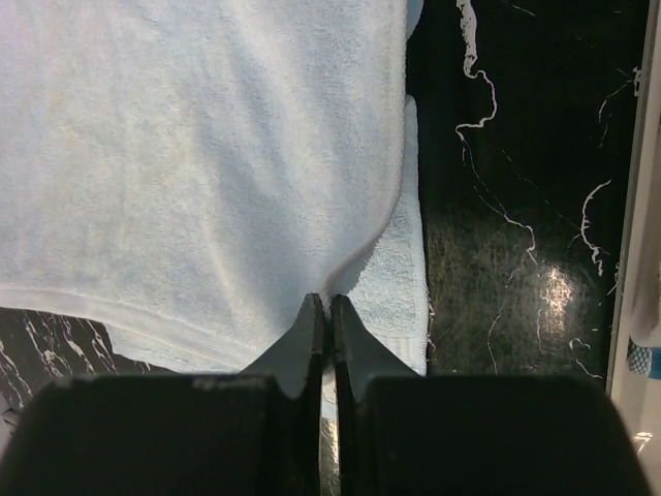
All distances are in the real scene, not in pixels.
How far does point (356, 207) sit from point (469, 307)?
7.6 centimetres

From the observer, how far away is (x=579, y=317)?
0.18 m

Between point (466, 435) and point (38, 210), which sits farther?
point (38, 210)

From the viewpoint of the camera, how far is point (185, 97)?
0.703 feet

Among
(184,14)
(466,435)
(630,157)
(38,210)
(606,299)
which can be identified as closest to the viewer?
(466,435)

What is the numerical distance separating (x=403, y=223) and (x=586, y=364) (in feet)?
0.35

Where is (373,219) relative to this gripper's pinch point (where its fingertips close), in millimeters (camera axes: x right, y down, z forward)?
(20, -35, 44)

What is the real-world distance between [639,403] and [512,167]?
10.4cm

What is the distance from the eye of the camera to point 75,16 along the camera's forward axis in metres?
0.23

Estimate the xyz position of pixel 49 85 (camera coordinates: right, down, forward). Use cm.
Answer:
(-18.3, -10.7, 25.6)

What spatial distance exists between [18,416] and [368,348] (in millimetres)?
824

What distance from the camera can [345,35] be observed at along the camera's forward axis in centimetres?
16.8

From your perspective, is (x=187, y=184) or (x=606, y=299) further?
(x=187, y=184)

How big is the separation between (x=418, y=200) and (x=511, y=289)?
60 millimetres

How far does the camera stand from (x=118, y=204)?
0.857 feet

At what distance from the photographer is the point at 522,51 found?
5.98 inches

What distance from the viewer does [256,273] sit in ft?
0.75

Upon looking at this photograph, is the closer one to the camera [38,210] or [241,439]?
[241,439]

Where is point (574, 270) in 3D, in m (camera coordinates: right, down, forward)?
(0.103, 0.008, 0.173)

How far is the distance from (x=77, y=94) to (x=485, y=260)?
0.26m

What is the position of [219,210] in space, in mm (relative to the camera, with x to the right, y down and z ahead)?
(-64, -24, 226)

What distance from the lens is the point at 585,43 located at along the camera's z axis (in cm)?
14.2

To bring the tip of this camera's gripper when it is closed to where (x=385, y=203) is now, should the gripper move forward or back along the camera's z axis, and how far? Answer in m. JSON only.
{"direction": "forward", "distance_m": 0.040}

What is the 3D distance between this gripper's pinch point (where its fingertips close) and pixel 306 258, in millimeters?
64

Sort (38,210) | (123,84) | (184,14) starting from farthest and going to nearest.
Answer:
(38,210) > (123,84) > (184,14)

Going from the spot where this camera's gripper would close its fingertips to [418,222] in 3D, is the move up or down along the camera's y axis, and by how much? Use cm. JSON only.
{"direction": "up", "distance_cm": 3.4}

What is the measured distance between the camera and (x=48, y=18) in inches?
9.48
